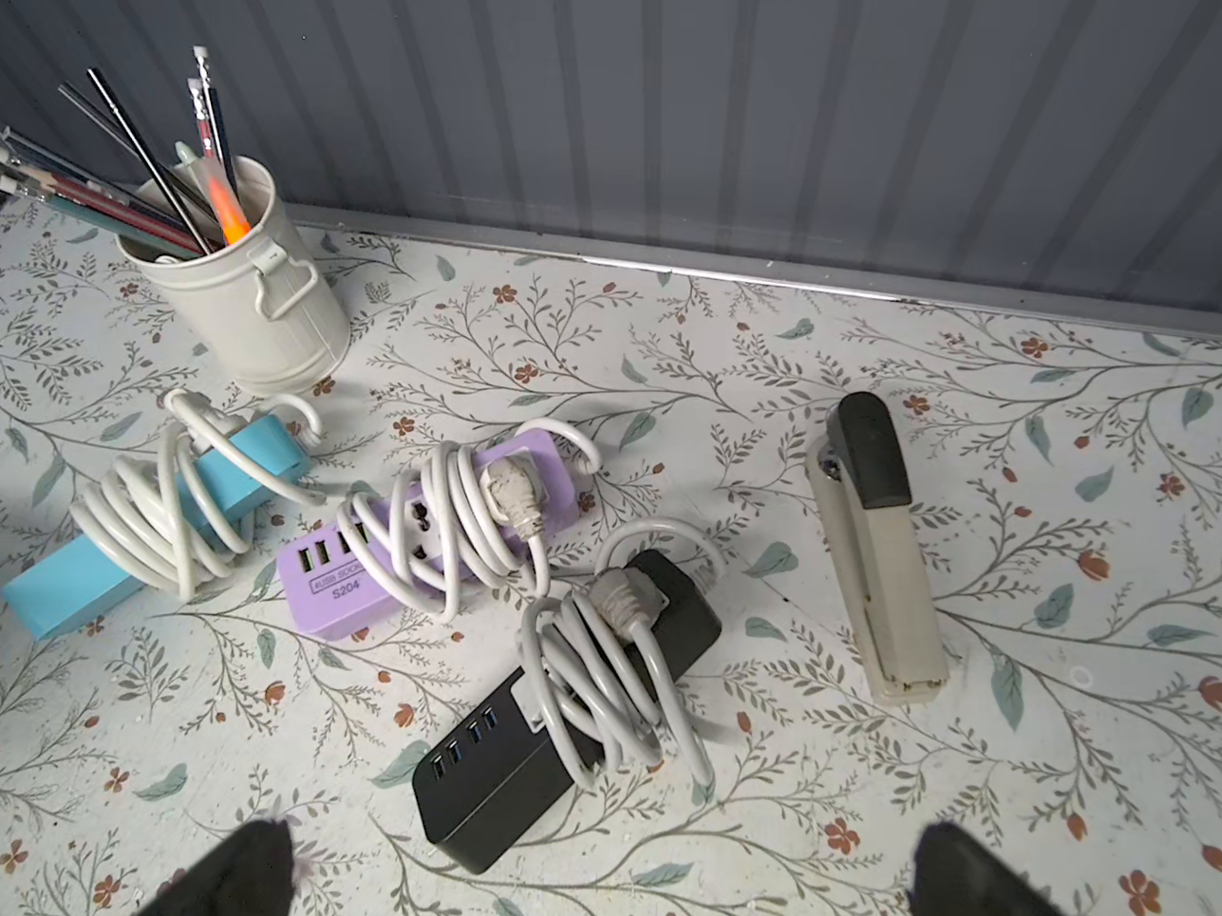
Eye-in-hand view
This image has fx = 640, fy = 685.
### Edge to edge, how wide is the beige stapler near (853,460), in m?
0.045 meters

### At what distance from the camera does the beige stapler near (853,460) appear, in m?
0.333 meters

